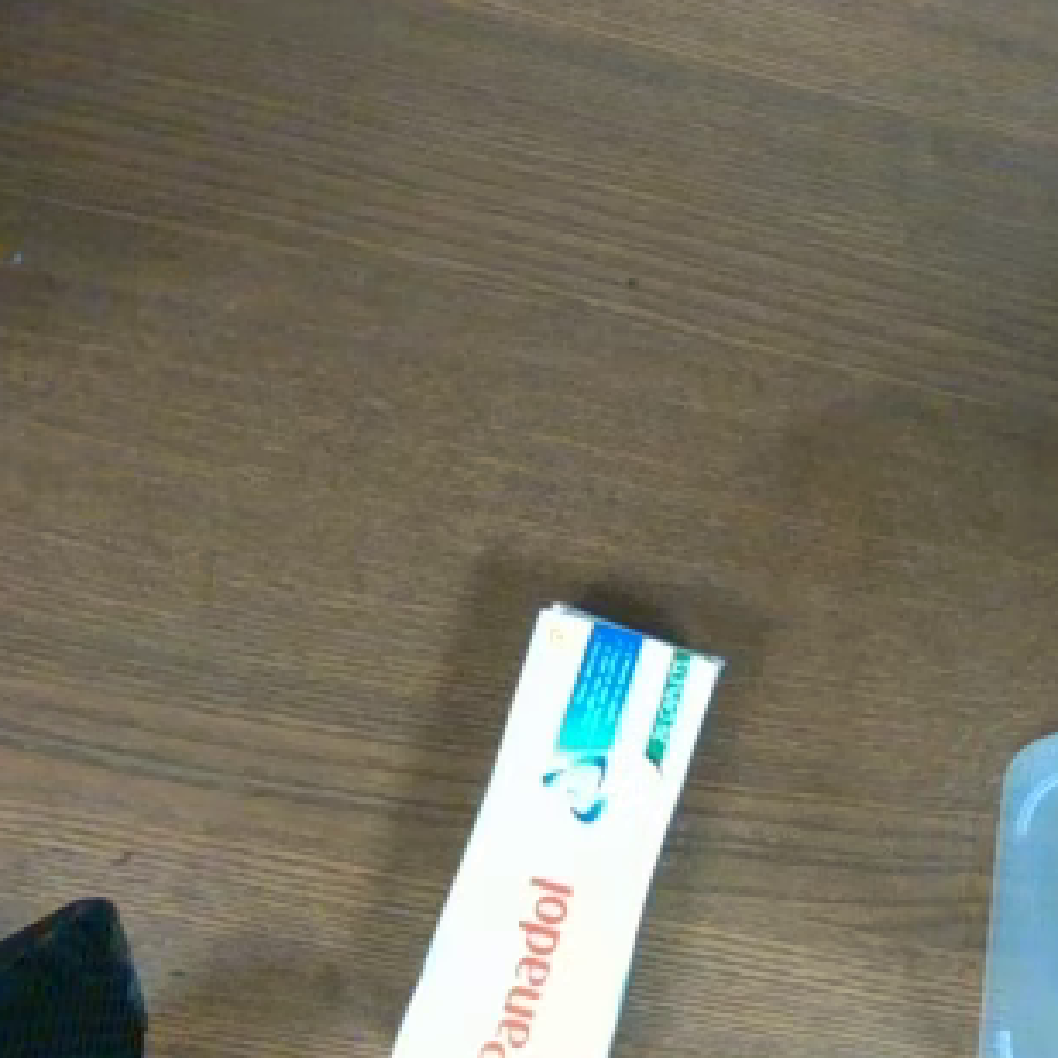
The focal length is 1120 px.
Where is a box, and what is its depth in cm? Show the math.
Pixel: (558, 867)
Opposite edges: (470, 838), (647, 892)
Size in the image = sqrt((647 - 470)^2 + (892 - 838)^2) = 185 px
Real size: about 4.7 cm
Depth = focal length * real size / size in the image = 1120 * 4.7 / 185 = 28.5 cm
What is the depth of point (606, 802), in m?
0.286
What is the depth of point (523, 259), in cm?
35.9
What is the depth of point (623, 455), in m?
0.345
